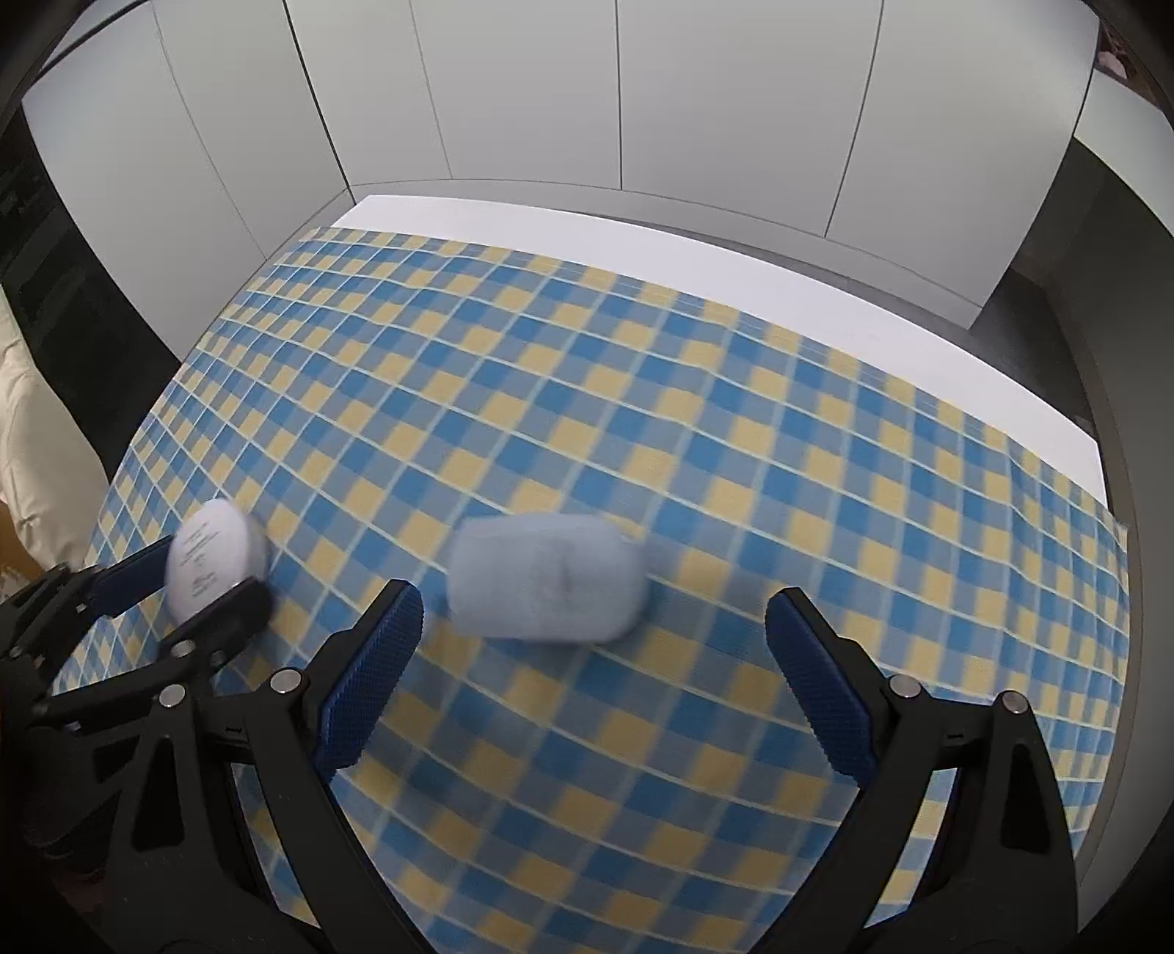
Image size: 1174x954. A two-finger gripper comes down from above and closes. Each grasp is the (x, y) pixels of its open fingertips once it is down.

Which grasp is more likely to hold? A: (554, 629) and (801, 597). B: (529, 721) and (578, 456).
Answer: B

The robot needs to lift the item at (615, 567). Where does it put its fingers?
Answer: [[431, 646], [643, 504]]

